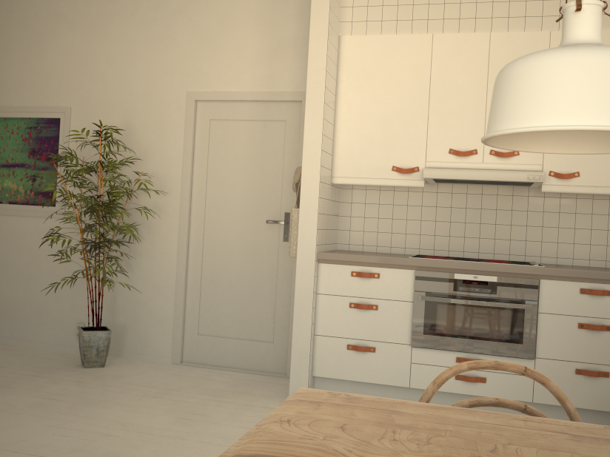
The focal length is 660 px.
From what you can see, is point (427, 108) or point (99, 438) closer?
point (99, 438)

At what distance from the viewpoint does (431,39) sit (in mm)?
4078

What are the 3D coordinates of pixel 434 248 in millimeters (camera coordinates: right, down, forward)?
(863, 131, 4394)

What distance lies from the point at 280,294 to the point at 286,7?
206 centimetres

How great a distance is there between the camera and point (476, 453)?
1.03m

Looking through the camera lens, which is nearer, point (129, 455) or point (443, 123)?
point (129, 455)

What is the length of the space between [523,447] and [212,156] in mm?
4017

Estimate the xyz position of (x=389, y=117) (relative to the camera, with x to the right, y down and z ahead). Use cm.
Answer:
(53, -70, 414)

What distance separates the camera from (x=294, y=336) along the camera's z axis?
13.1 ft

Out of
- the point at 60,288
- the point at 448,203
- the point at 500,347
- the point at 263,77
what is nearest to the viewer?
the point at 500,347

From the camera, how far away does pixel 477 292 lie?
148 inches

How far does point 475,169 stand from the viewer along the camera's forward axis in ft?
12.8

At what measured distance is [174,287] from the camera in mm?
4885

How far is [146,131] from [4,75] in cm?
137

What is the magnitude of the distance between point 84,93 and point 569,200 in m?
3.63

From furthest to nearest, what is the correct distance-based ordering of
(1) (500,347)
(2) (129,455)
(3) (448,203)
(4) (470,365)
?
(3) (448,203) > (1) (500,347) > (2) (129,455) > (4) (470,365)

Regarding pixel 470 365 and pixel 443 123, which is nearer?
pixel 470 365

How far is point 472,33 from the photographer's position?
13.2 feet

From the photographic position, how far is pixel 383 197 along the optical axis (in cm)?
449

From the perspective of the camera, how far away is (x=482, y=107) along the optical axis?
3999 mm

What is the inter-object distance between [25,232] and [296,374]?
8.67ft

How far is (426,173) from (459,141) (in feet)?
1.03

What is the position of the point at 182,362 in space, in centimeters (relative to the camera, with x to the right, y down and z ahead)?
(-91, 100, 489)
